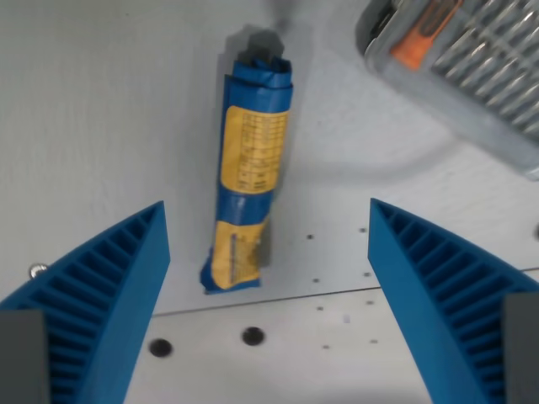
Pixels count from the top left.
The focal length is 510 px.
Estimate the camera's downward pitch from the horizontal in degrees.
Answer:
63
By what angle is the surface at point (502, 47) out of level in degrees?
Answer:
2
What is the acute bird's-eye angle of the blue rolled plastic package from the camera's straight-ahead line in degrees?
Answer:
10
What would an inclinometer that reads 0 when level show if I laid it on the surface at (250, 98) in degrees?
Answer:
23
